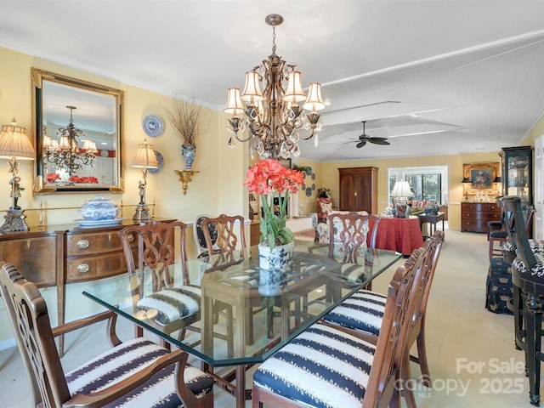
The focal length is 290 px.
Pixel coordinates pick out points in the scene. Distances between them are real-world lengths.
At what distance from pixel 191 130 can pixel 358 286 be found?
275cm

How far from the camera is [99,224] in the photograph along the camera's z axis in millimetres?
2424

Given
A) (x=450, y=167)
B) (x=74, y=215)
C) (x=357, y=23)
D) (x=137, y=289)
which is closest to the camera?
(x=137, y=289)

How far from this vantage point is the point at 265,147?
2613 mm

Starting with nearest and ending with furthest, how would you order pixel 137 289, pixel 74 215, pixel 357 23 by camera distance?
pixel 137 289, pixel 357 23, pixel 74 215

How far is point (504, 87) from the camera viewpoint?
3459 mm

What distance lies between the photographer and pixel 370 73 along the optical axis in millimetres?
2965

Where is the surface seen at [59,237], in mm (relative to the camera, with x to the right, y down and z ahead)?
(-1604, 253, 2184)

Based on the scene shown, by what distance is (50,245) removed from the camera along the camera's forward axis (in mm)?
2168

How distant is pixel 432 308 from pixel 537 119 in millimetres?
4193

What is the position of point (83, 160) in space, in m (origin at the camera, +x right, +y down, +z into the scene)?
(-1.78, -0.41, 2.74)

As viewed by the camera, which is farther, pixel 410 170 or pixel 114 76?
pixel 410 170

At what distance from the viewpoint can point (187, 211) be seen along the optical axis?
3652mm

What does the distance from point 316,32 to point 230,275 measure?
75.2 inches

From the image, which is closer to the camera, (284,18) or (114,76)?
(284,18)

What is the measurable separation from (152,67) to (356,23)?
1.90 meters

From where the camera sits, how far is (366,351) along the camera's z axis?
1286 mm

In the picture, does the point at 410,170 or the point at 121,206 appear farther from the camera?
the point at 410,170

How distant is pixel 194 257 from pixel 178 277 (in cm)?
172

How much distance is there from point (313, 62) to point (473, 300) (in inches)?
120

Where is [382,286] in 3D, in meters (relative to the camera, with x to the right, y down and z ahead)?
(1.40, 1.05, 3.70)

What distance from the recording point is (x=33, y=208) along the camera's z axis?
247 cm

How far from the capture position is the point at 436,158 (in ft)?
30.1
